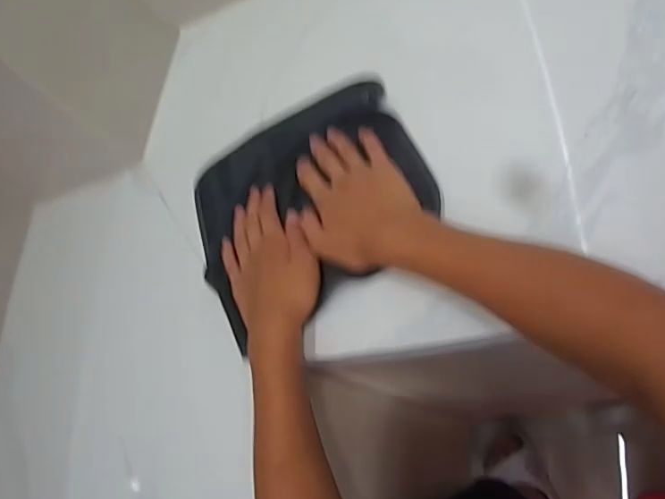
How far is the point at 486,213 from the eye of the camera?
45.8 cm

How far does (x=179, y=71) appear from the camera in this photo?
2.676 ft

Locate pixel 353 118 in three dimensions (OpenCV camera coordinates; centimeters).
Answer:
(2.2, -13.9, 57.5)

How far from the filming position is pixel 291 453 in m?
0.409

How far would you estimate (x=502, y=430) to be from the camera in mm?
1073

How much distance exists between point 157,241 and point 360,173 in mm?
293

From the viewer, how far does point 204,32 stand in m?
0.834

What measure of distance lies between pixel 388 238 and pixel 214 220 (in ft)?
0.840

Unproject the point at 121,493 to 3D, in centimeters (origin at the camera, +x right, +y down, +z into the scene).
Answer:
(-23.5, 27.8, 54.2)

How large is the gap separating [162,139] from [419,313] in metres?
0.483

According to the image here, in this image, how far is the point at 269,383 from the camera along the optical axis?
44.4 cm

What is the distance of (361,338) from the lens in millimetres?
472

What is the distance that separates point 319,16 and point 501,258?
1.587ft

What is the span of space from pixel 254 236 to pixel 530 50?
0.339m

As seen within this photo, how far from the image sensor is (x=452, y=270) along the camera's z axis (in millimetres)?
395

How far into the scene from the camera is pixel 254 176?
24.26 inches

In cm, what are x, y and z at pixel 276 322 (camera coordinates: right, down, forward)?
(-4.7, 6.2, 46.5)
